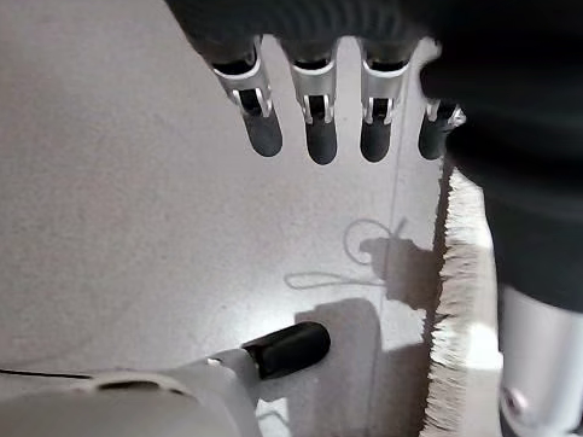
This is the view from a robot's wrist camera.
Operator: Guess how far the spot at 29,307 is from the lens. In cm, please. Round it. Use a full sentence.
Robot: The spot at 29,307 sits 62 centimeters from the camera.
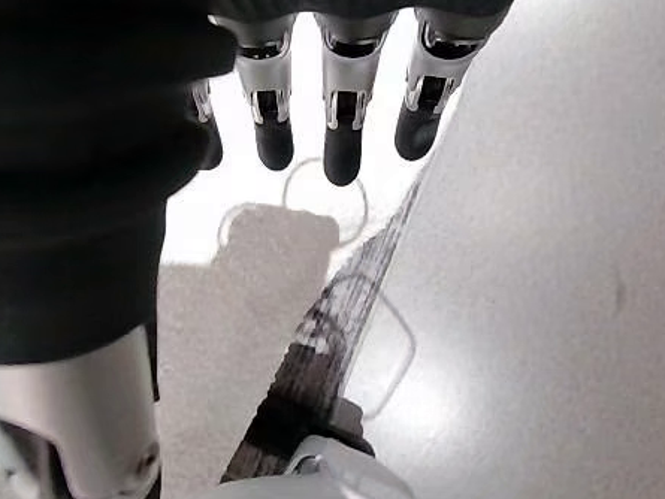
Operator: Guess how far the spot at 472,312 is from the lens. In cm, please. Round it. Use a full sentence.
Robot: The spot at 472,312 sits 69 centimeters from the camera.
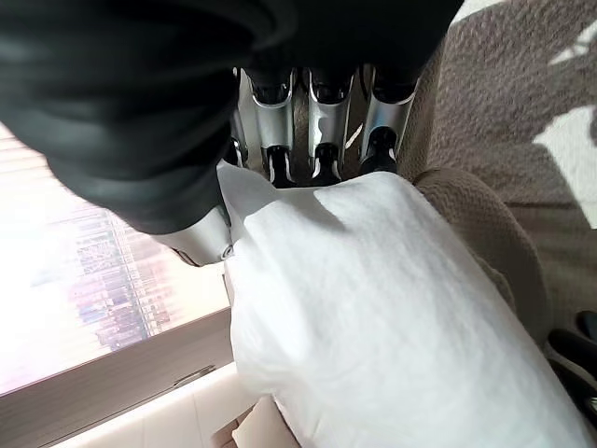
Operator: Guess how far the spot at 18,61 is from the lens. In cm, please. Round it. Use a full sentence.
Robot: The spot at 18,61 sits 4 centimeters from the camera.
